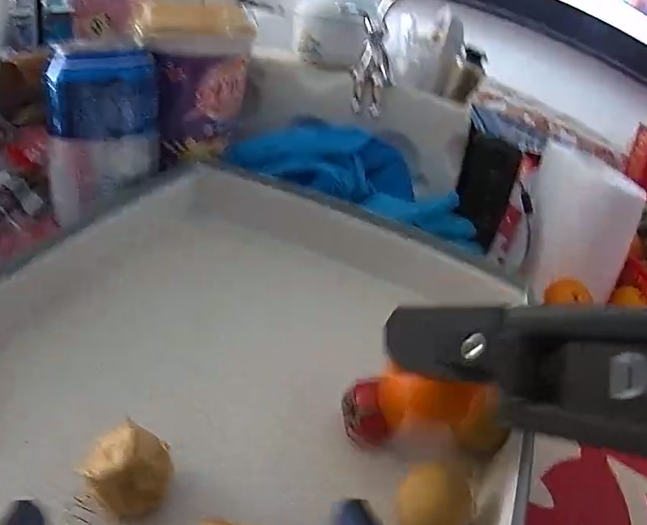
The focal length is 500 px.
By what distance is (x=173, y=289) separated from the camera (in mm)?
231

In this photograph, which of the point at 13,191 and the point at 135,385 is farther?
the point at 13,191

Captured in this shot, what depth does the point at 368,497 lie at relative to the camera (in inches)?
6.16

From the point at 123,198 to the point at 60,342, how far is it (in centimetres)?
8.9

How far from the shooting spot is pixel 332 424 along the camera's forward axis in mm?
182

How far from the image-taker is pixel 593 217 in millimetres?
284

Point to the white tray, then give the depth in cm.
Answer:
(118, 249), 24.1 cm

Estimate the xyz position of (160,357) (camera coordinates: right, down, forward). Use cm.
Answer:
(-6.5, 3.8, 18.9)

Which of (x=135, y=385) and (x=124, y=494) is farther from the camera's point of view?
(x=135, y=385)

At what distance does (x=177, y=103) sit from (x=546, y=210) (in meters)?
0.235

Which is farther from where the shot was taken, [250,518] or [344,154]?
[344,154]

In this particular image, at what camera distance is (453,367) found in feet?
0.403

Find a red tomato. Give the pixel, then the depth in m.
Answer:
(365, 410), 0.169 m

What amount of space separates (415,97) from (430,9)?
66.21 inches

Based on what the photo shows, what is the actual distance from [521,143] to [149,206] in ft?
4.988

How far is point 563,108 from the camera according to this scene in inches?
67.68

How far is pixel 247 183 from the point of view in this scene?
291mm

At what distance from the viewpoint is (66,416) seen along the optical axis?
0.502 ft

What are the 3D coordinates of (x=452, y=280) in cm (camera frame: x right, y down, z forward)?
(7.1, 0.7, 27.1)
